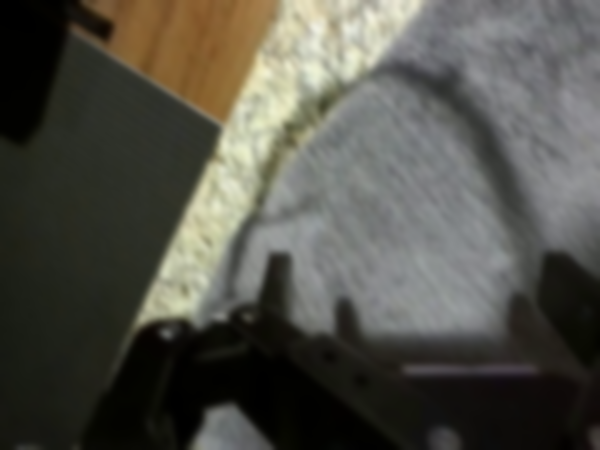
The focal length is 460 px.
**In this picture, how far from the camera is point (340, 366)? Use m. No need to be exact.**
0.09 meters.

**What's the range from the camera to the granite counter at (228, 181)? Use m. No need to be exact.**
0.34 meters.

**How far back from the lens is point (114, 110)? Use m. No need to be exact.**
1.33 meters.

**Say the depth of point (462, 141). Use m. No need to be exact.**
0.28 meters.

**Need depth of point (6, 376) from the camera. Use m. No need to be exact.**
1.77 meters.

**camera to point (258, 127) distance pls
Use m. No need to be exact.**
0.32 meters.

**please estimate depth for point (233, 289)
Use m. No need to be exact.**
0.35 meters.

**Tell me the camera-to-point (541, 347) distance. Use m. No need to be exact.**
0.29 meters.

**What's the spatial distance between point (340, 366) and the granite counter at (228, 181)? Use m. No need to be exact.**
0.26 meters.

